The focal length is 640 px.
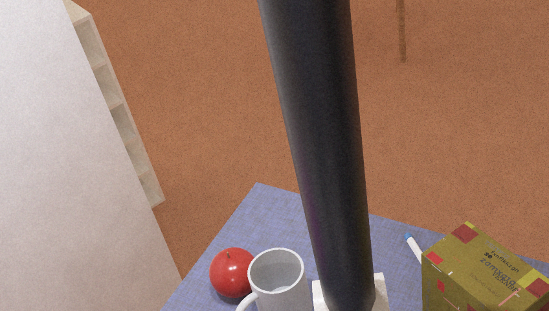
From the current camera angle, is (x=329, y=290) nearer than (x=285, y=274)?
Yes

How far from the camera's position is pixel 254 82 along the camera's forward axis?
8.505 ft

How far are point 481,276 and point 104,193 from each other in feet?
2.352

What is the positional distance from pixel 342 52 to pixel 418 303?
1.640 feet

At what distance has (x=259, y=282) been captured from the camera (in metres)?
0.790

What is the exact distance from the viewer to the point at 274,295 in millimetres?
726

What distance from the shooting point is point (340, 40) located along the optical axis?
0.347 m

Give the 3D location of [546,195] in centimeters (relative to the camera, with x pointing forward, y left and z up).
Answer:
(189.6, -80.9, -12.0)

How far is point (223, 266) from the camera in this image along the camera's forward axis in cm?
79.2

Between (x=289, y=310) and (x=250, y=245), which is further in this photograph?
(x=250, y=245)

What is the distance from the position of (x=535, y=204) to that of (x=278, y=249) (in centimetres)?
134.6

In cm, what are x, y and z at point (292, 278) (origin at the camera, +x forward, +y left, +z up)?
(80.6, -2.3, -15.6)

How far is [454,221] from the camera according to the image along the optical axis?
1.881m

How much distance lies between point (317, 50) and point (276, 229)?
580mm

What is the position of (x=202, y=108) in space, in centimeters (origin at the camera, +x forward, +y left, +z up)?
(251.9, 28.3, 18.6)

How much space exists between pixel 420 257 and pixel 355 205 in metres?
0.381

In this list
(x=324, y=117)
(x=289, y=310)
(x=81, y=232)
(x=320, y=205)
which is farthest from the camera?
(x=81, y=232)

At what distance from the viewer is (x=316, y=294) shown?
61.5cm

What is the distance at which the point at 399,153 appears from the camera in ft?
7.011

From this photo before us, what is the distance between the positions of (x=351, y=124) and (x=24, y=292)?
78.4 cm

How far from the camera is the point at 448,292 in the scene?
615 mm

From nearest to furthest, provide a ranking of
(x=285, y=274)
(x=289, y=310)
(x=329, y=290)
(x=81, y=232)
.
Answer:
(x=329, y=290), (x=289, y=310), (x=285, y=274), (x=81, y=232)

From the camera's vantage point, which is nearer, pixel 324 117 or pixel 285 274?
pixel 324 117
